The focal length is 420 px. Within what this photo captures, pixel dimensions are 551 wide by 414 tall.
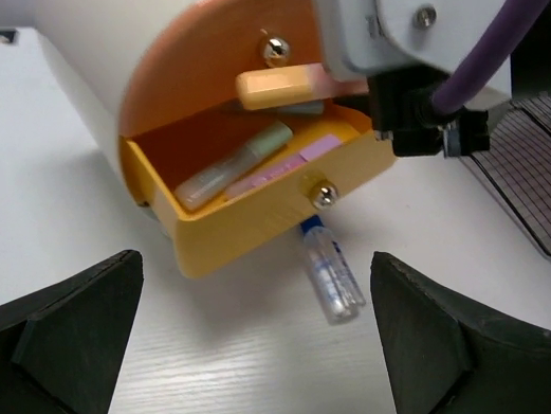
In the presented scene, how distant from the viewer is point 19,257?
39.5cm

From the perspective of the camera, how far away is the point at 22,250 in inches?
15.73

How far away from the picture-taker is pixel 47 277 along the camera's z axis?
15.25 inches

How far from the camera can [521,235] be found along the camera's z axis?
486 millimetres

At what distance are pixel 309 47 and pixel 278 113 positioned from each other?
0.301 feet

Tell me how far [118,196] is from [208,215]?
0.237 metres

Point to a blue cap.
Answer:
(311, 225)

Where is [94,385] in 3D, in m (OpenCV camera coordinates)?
(-0.049, 0.048, 0.109)

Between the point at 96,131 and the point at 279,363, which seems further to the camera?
the point at 279,363

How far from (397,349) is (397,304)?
13 millimetres

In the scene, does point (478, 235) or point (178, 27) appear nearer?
point (178, 27)

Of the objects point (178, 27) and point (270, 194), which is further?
point (270, 194)

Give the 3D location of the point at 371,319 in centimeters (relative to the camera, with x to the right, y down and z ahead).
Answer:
(9.4, 10.9, 40.4)

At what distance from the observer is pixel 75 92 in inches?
12.78

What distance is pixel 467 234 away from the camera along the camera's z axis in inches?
18.75

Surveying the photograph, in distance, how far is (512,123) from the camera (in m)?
0.591

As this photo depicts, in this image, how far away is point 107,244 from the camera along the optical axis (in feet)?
1.358

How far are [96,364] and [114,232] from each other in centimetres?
33.2
